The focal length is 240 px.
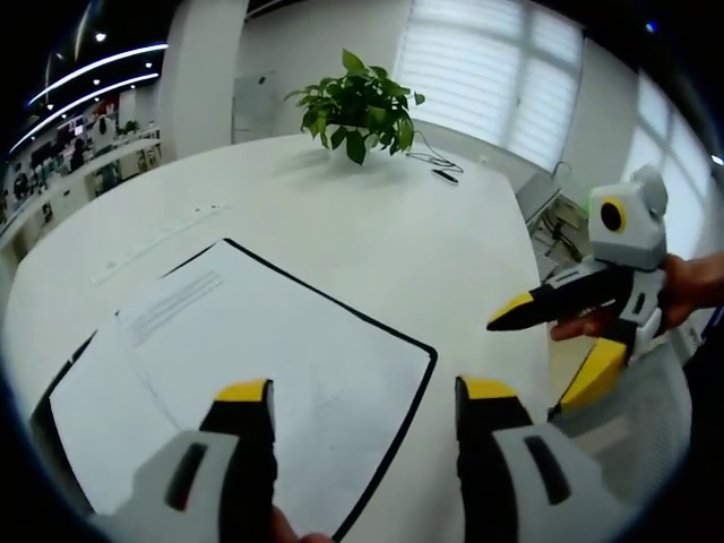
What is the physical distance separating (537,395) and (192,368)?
0.344m

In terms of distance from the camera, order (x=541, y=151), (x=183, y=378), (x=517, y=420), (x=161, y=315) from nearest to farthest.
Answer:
(x=517, y=420) < (x=183, y=378) < (x=161, y=315) < (x=541, y=151)

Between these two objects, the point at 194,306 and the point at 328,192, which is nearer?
the point at 194,306

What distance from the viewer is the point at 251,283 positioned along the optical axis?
0.241 m

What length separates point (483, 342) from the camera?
24.0 centimetres

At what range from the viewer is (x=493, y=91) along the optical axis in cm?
141.8

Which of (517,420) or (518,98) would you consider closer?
(517,420)

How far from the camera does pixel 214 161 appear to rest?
629mm

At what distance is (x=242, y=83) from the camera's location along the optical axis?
215.2 centimetres

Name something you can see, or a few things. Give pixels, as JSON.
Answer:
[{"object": "white pillar", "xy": [203, 68]}]

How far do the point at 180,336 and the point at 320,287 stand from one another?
0.164 metres

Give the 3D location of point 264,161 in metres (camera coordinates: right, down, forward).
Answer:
(-0.318, -0.349, 0.649)

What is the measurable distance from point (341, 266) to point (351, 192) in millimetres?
264

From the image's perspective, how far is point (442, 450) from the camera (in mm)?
144

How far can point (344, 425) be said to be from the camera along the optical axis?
146mm

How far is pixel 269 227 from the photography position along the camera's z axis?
348 millimetres

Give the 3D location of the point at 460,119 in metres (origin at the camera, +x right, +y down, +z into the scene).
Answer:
(0.870, -1.378, 1.714)

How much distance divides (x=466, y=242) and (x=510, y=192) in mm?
774
